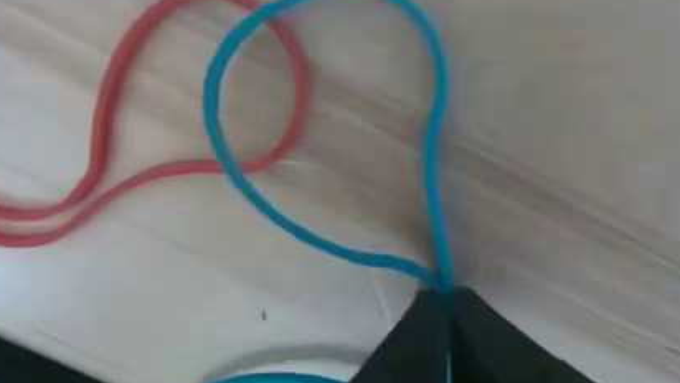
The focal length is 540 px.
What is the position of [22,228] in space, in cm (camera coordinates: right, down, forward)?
(-5.2, 0.6, 9.6)

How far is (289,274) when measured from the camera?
0.293 ft

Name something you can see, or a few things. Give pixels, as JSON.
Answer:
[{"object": "red band", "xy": [103, 156]}]

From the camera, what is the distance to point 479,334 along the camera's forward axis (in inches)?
3.04

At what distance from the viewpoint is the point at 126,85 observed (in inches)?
3.24

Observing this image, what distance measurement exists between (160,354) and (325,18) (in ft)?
0.217

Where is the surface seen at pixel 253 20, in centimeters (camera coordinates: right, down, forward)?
(-1.1, -2.3, 7.6)

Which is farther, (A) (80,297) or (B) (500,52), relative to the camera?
(A) (80,297)

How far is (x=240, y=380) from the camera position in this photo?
100 millimetres

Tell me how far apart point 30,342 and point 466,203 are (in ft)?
0.276

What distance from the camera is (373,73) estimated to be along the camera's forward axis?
0.246 feet

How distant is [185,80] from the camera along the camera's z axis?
0.268ft

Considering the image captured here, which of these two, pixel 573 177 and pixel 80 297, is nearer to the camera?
pixel 573 177

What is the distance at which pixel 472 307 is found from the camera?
84 millimetres

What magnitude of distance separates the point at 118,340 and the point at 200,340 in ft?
0.051

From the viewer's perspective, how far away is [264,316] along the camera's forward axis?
0.093 meters
